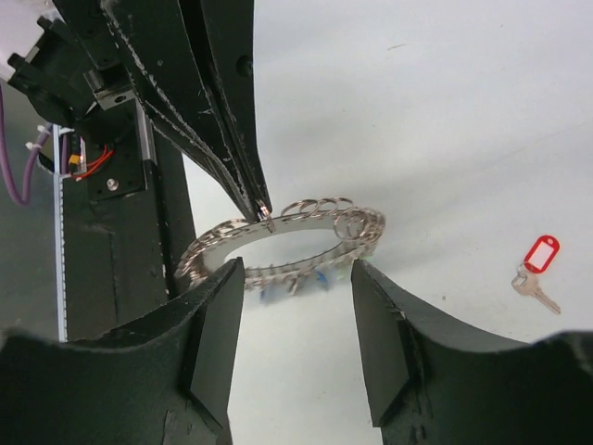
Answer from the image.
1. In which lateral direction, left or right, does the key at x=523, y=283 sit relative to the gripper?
right
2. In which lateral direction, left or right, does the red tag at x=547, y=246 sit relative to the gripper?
right
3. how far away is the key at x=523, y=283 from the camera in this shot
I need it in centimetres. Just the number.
38.5
